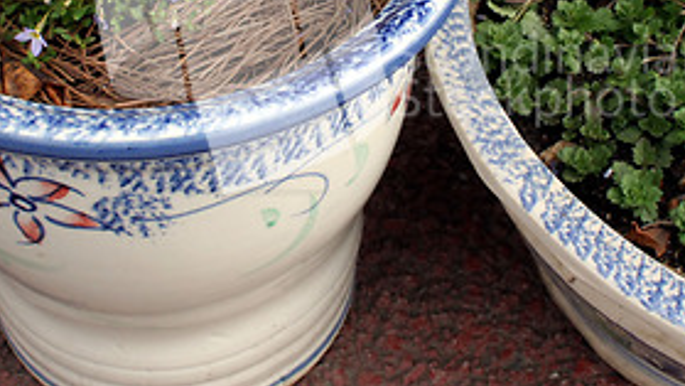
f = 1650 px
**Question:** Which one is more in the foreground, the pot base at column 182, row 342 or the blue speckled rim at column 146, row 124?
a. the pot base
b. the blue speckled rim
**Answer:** b. the blue speckled rim

